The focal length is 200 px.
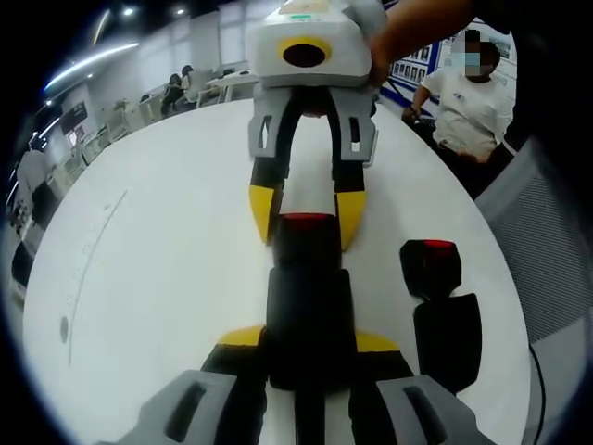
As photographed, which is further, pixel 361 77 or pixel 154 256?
pixel 154 256

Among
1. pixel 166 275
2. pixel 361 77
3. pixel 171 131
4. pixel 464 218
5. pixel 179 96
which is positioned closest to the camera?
pixel 361 77

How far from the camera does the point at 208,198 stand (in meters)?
0.204

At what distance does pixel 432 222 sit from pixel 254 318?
0.678 ft

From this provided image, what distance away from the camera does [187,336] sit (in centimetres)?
11.7

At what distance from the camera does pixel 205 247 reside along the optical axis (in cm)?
16.5

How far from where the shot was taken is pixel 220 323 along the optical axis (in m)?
0.126

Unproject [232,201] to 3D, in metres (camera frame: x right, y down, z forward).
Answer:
(-0.079, -0.040, 0.200)

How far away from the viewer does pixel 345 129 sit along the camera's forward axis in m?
0.128

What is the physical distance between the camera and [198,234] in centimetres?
17.4

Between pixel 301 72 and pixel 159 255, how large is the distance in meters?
0.204

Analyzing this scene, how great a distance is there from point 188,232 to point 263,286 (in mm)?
102

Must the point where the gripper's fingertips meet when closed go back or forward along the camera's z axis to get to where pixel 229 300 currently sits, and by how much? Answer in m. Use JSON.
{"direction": "forward", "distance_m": 0.022}

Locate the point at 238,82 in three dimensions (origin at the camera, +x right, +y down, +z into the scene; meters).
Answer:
(-0.624, -1.483, 1.342)

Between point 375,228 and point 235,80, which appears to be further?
point 235,80

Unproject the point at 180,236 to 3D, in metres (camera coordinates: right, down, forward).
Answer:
(-0.127, -0.002, 0.172)

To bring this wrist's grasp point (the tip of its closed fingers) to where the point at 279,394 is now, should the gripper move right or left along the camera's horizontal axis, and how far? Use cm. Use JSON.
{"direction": "left", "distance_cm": 2.0}

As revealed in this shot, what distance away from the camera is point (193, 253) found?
0.528 ft

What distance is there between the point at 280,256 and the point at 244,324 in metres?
0.057

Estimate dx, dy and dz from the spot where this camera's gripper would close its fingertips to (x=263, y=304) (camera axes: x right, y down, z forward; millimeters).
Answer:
(-34, -10, 21)

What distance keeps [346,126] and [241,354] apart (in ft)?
0.519

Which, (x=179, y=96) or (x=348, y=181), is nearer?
(x=348, y=181)

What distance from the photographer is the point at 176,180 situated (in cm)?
23.1

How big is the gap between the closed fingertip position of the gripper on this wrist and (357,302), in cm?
4.4

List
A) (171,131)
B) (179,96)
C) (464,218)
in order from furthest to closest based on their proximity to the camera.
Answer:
(179,96) → (171,131) → (464,218)

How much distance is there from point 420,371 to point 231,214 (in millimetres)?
220

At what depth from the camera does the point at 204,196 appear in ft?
0.680
